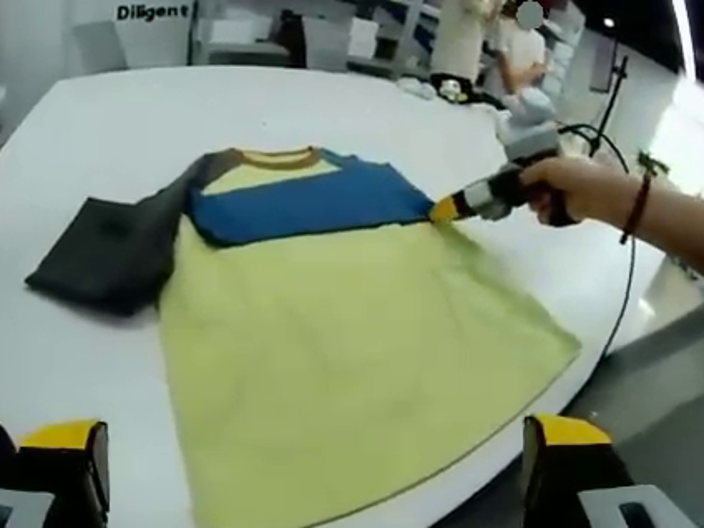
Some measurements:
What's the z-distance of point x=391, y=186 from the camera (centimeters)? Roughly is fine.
47 centimeters.

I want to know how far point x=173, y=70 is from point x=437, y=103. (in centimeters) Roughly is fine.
91 centimeters.

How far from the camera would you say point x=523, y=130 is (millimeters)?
322 millimeters.

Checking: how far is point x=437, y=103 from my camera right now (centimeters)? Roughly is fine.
118 centimeters.

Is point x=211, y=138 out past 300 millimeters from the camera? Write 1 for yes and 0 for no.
1

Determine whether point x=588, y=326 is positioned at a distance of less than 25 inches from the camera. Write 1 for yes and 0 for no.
1

